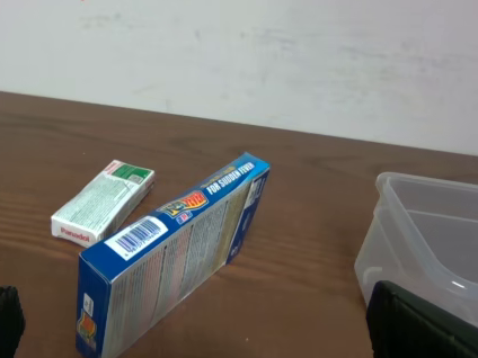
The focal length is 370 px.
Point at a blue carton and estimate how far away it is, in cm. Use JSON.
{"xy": [142, 269], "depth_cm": 20.8}
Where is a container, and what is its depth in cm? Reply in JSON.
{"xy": [456, 239], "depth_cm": 33.4}
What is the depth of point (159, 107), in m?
0.621
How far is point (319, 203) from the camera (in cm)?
44.2
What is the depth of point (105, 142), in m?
0.513
